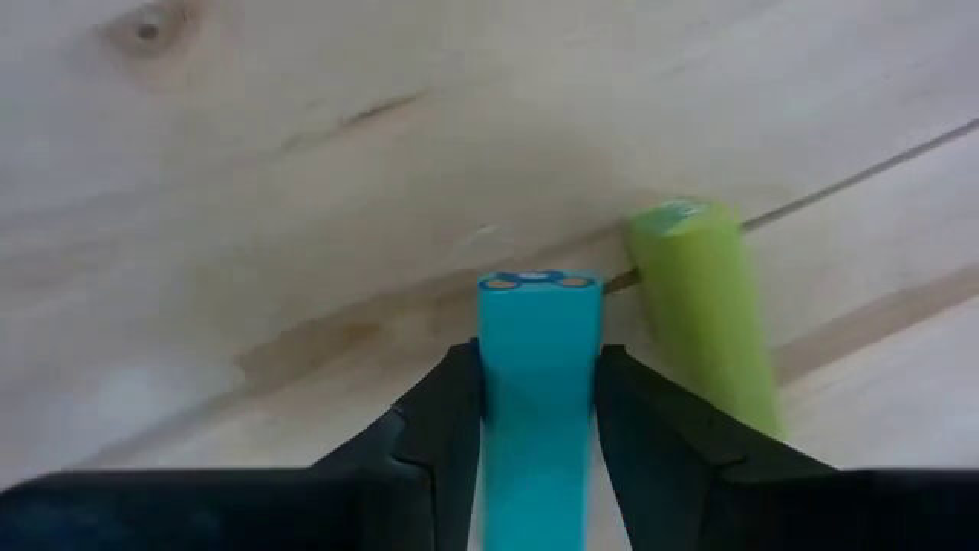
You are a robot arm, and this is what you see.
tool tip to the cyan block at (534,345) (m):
0.017
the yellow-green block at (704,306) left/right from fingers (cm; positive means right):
+3.0
